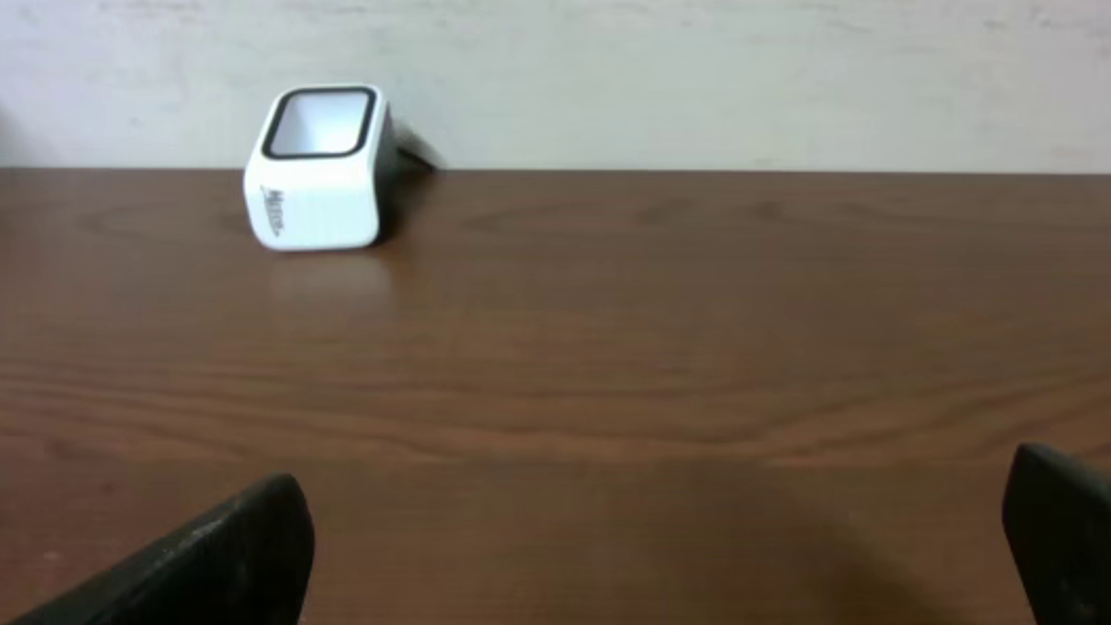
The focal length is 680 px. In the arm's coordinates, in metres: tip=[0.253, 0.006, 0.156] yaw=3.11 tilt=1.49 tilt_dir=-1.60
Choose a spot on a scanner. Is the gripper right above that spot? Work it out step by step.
Scanner: pixel (317, 166)
Where the gripper would land: below the image
Error right in the image ~ -0.225 m
Error up in the image ~ 0.371 m
Image right, in the arm's axes = (cos(yaw), sin(yaw)) = (cos(3.11), sin(3.11)) = (-1.000, 0.032)
Image up, in the arm's axes = (-sin(yaw), cos(yaw)) = (-0.032, -1.000)
Move = error right * image right + error up * image up = -0.225 * (-1.000, 0.032) + 0.371 * (-0.032, -1.000) = (0.213, -0.378) m
Target = tip + move = (0.253, 0.006) + (0.213, -0.378) = (0.466, -0.372) m
Length of the move = sqrt(0.213**2 + (-0.378)**2) = 0.434 m
Lined up (within 0.02 m)? 0.434 >= 0.02, so no
